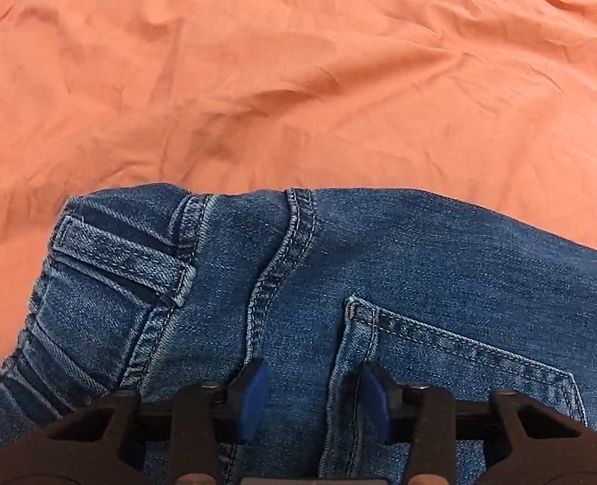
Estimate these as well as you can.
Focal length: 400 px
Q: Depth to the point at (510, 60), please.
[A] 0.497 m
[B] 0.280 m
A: [B] 0.280 m
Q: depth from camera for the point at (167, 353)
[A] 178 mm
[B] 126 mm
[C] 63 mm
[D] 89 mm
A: [B] 126 mm
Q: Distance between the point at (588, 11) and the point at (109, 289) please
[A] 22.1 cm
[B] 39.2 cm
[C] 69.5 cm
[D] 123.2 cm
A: [C] 69.5 cm
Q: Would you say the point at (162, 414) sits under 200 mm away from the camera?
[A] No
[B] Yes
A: [B] Yes
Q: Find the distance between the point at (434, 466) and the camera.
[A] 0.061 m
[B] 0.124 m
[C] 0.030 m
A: [A] 0.061 m
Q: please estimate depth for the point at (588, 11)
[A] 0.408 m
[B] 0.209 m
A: [A] 0.408 m
